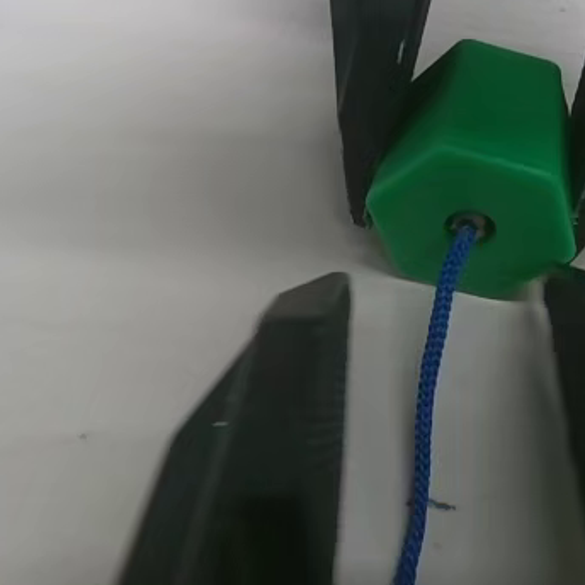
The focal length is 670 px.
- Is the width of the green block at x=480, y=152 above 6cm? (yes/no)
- no
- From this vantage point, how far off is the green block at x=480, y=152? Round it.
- 0.09m
